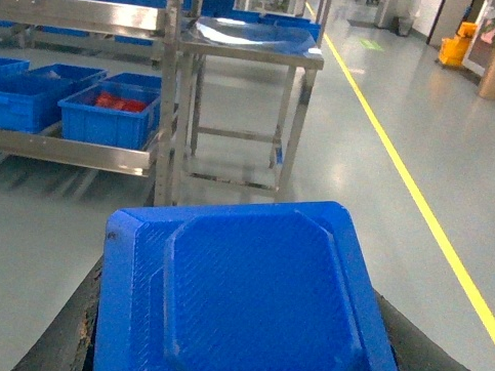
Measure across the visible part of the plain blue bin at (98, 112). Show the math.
Physical size: about 38.8 cm
Edges: (61, 106), (154, 121)
Size in pixels = sqrt((154 - 61)^2 + (121 - 106)^2) = 94 px
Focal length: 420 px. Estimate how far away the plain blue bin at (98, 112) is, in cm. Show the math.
Distance = focal length * physical size / size in pixels = 420 * 38.8 / 94 = 173.4 cm
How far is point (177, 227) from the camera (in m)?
0.07
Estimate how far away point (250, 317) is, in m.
0.06
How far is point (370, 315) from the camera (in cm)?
6.7
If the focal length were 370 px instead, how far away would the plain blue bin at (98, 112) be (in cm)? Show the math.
Distance = focal length * physical size / size in pixels = 370 * 38.8 / 94 = 152.7 cm
